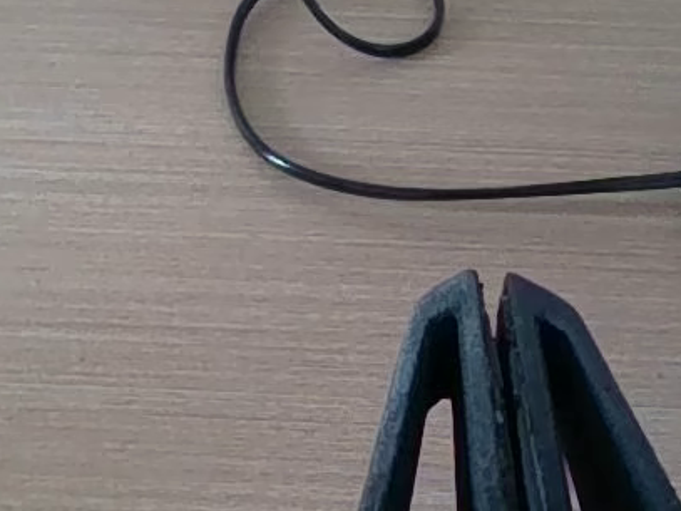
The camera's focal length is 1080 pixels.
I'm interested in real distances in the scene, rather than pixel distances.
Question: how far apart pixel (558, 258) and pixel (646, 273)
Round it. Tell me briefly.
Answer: About 1 inch, straight-line.

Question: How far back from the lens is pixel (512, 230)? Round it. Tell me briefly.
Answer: 13 inches or so.

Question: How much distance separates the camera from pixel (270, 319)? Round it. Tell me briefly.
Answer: Maybe 13 inches.

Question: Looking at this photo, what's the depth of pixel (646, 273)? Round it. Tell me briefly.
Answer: 13 inches from the camera.

